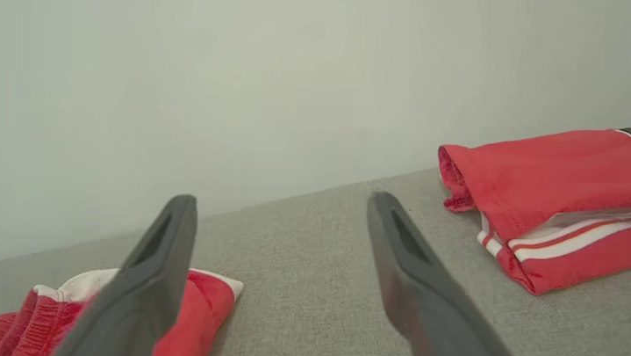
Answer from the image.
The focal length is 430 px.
Operator: Can you tell how much farther the camera is from the point at x=507, y=171 than from the point at x=390, y=255 in centimeters?
Robot: Looks like 25.2 cm.
Operator: What's the depth of the jersey located at x=613, y=189 in this frame in centimeters?
Robot: It's about 28.4 cm away.
Operator: Based on this photo, what's the distance between the jersey located at x=613, y=189 and the point at x=30, y=267 in centimeters?
Robot: Straight line: 53.6 cm.
